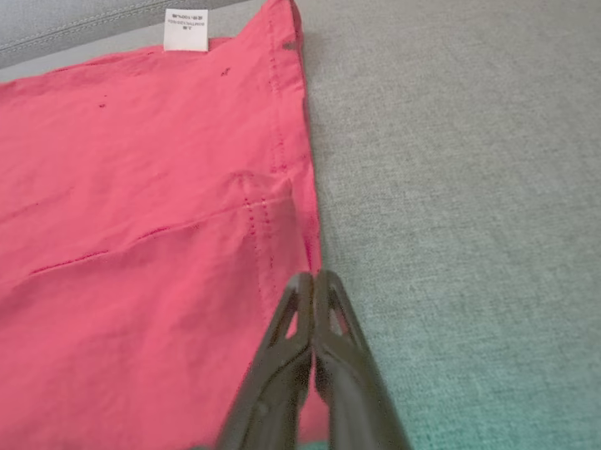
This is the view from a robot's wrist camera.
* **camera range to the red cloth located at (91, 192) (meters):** 0.18
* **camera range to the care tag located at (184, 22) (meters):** 0.25
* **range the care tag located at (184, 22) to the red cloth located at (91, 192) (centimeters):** 13
